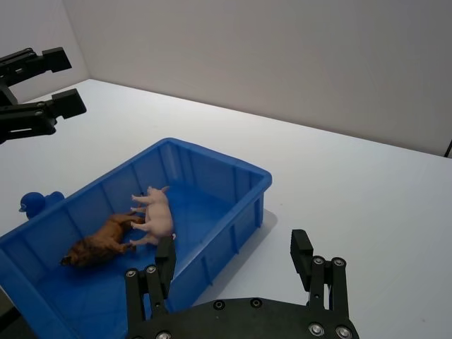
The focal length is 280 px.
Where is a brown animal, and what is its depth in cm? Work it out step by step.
Pixel: (99, 244)
Edge pixels: (95, 232), (115, 257)
Size in pixels = sqrt((115 - 95)^2 + (257 - 232)^2) = 32 px
Physical size: about 3.6 cm
Distance = focal length * physical size / size in pixels = 280 * 3.6 / 32 = 31.5 cm
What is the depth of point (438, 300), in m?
0.258
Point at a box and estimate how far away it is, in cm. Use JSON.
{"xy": [219, 159], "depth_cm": 35.4}
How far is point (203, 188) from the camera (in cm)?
40.1
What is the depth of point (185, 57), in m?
0.639
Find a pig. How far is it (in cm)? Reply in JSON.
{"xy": [159, 215], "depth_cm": 33.4}
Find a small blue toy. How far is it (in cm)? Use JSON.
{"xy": [32, 203], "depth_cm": 36.1}
